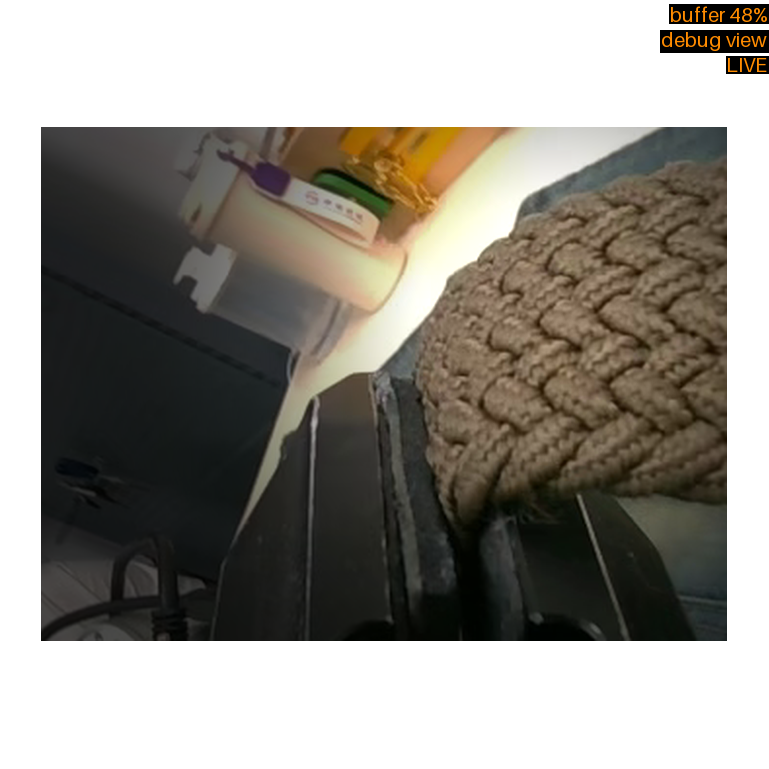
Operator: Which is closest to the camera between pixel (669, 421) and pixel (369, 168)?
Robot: pixel (669, 421)
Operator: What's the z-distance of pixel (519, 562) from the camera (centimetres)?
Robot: 6.1
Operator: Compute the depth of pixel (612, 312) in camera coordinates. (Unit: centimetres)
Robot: 6.5
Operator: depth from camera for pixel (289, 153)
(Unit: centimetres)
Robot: 67.4
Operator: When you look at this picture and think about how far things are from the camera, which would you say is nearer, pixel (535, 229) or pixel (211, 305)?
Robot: pixel (535, 229)
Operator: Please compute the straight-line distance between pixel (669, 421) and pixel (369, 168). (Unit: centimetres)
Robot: 63.1
